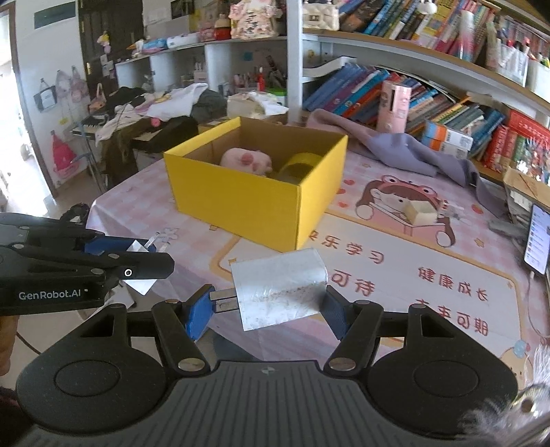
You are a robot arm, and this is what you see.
<question>The small cream box near [421, 211] would linger in the frame longest under a pan in which direction, right or left?</question>
<answer>Right</answer>
<question>If something struck the small cream box near [421, 211] on its right as seen in the photo, would the small cream box near [421, 211] move toward the edge or the middle of the frame?</question>
<answer>The middle</answer>
